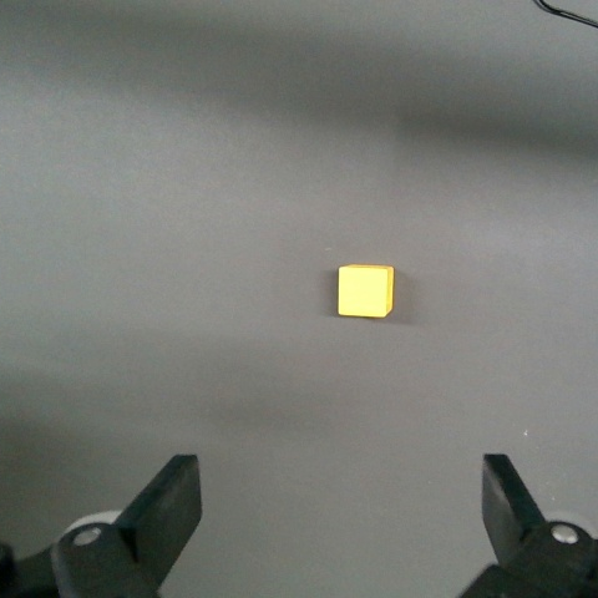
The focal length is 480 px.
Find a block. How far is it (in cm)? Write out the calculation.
Location: (364, 285)
Edge pixels: (338, 290), (393, 290)
Size in pixels = 393 − 338 = 55 px
Real size ≈ 5.6 cm
Depth = focal length × real size ÷ size in pixels = 480 × 5.6 ÷ 55 = 48.9 cm
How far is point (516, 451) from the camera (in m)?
0.55
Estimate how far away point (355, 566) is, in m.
0.58
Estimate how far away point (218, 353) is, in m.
0.56
